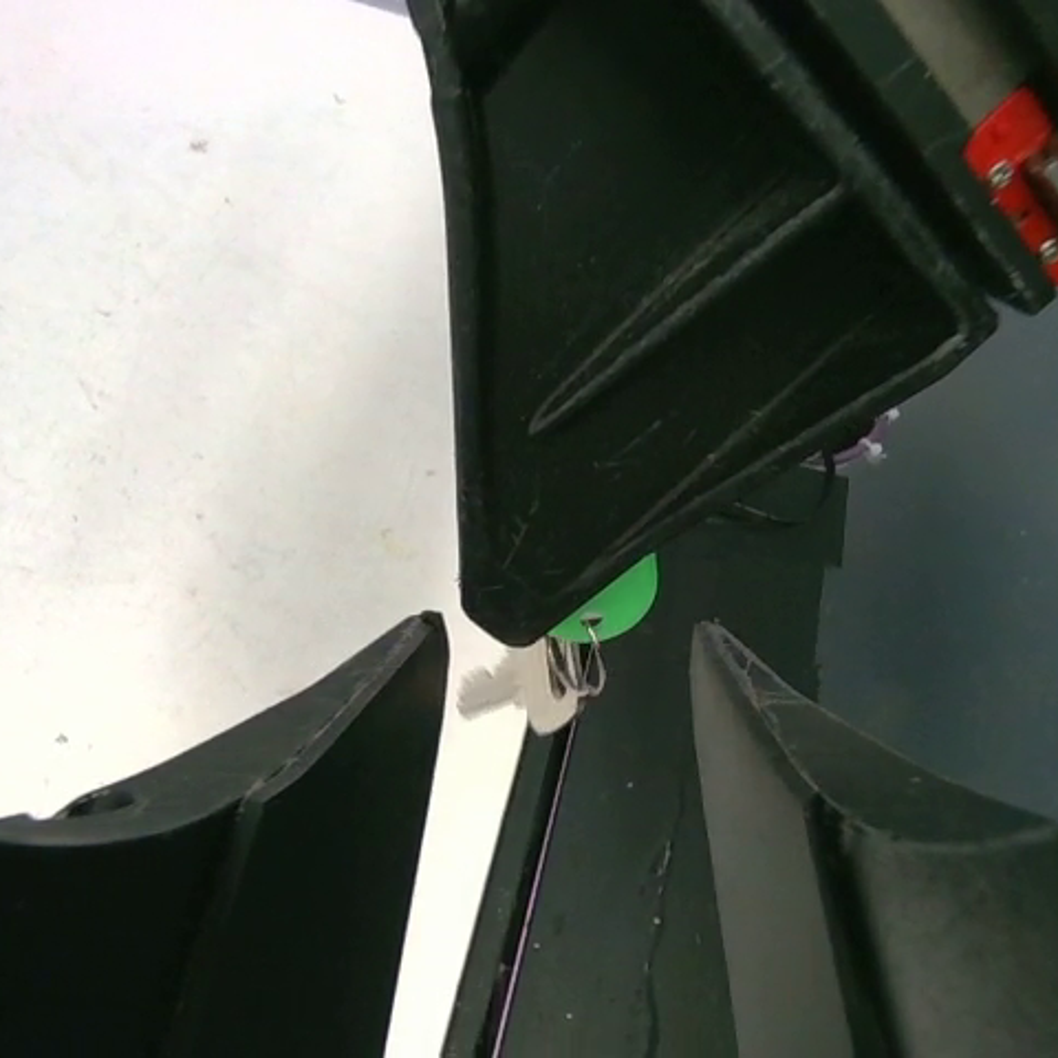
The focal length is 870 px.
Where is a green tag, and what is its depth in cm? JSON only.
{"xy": [620, 607], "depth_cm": 13.5}
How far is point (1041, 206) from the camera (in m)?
0.09
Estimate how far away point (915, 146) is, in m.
0.08
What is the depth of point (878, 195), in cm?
8.7
